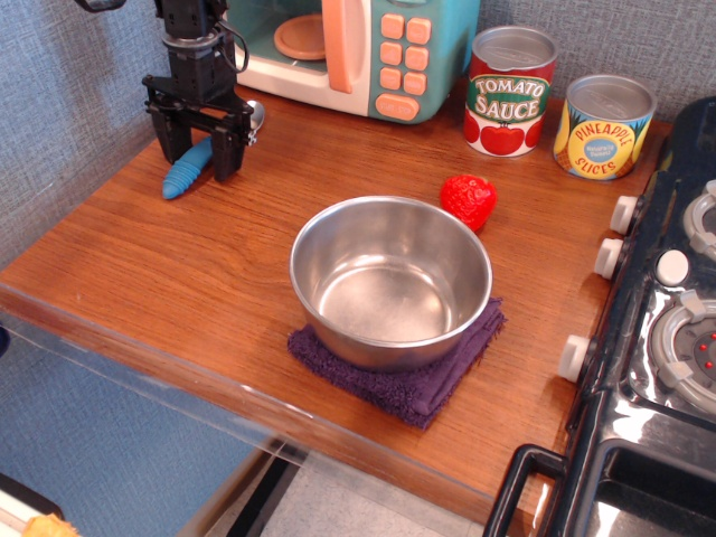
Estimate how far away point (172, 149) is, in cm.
55.8
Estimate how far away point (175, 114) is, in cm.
54.0
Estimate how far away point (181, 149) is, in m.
0.57
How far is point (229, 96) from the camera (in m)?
0.52
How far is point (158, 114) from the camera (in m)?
0.54
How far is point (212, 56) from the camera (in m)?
0.50
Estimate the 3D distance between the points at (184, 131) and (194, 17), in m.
0.11
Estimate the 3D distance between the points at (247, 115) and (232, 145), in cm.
2.8
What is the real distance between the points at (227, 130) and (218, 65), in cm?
5.0
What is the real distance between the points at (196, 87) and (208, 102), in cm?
1.4
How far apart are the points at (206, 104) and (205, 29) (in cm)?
5.4
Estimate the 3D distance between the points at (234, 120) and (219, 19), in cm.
7.2
